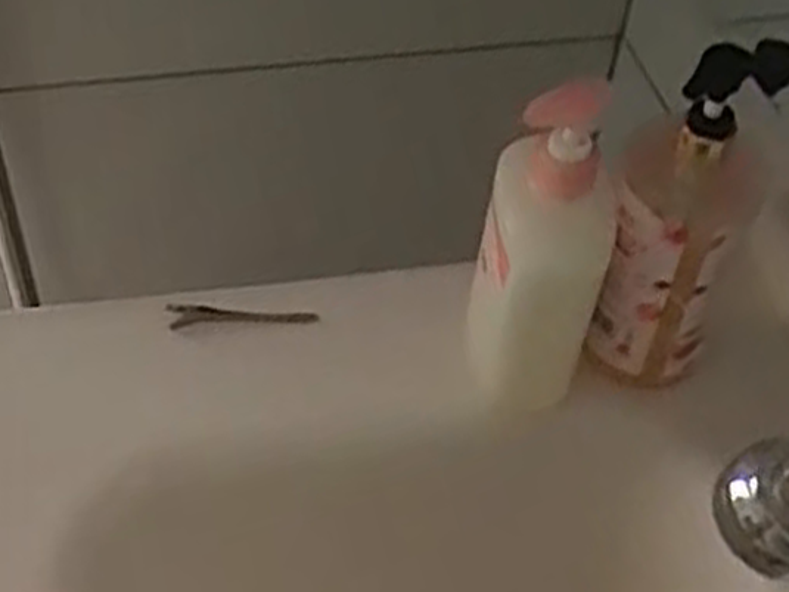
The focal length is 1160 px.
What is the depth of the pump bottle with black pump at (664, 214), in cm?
57.9
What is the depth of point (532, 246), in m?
0.558
